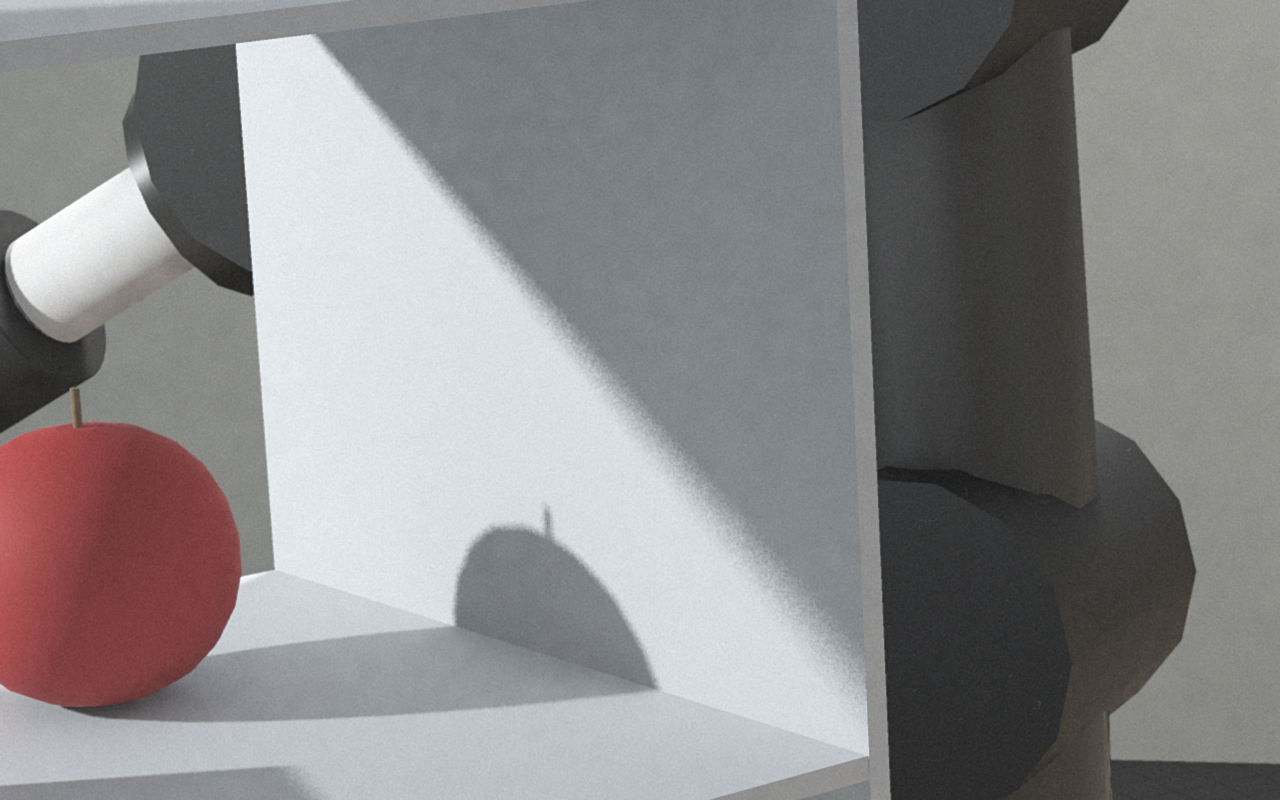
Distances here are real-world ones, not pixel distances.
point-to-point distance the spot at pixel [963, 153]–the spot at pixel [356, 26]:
35.4 centimeters
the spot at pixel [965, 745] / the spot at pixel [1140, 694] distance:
312.9 centimeters
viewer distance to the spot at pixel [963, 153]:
111.4 centimeters
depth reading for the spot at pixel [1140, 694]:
421.5 centimeters
